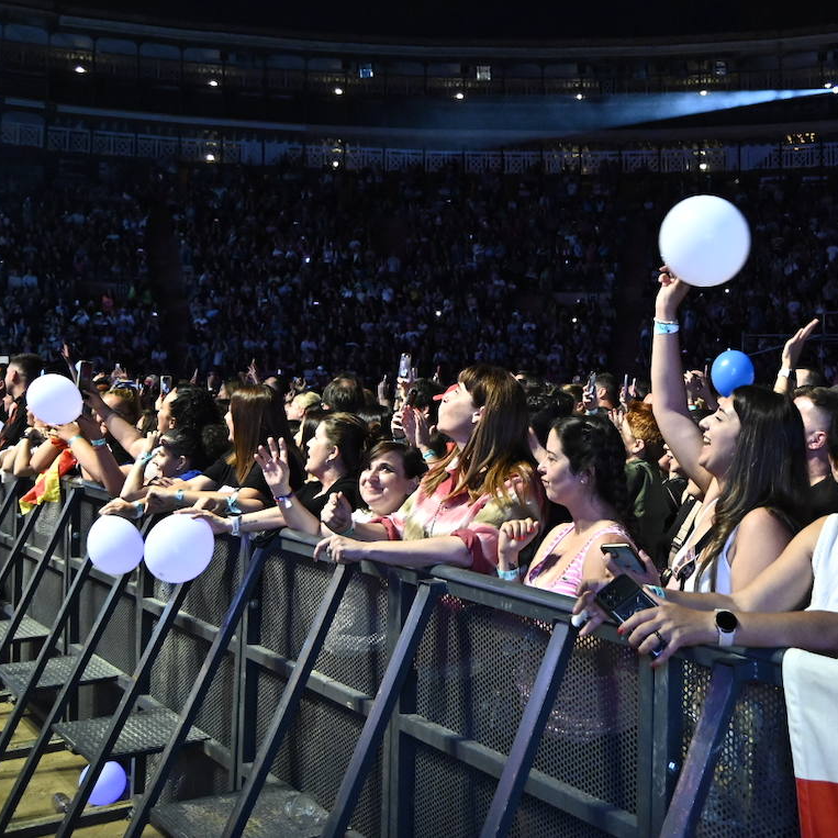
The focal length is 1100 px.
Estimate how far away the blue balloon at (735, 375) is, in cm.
658.6
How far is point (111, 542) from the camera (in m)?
4.55
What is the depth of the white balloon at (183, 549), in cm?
409.0
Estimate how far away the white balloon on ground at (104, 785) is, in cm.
497.7
